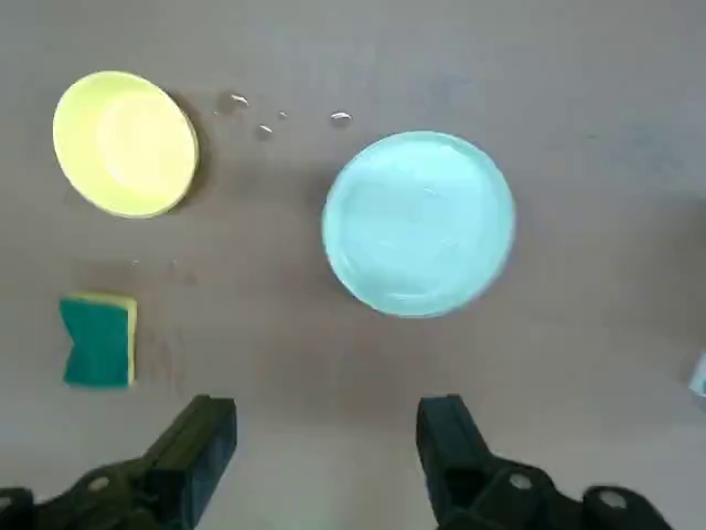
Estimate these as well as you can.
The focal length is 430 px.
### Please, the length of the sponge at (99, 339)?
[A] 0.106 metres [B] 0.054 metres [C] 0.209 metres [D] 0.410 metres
A

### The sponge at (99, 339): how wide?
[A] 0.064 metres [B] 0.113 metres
A

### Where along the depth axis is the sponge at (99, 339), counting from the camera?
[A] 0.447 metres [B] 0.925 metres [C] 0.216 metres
A

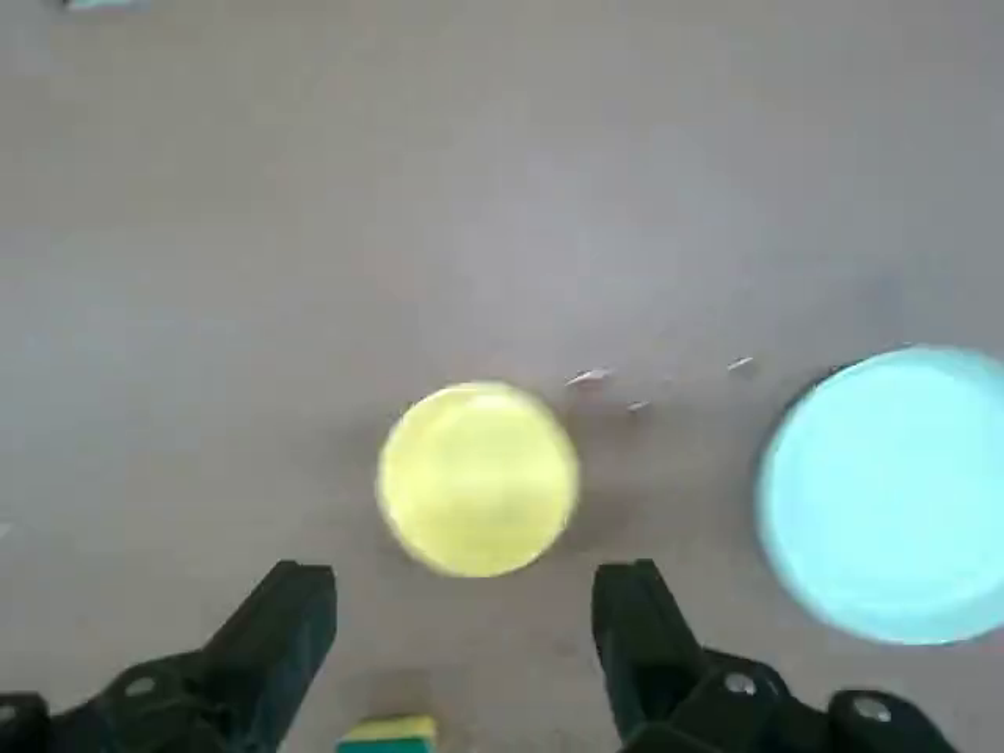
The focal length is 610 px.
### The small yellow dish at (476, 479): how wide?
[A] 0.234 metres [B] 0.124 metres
B

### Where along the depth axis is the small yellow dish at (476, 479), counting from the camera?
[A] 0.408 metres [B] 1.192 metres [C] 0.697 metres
A

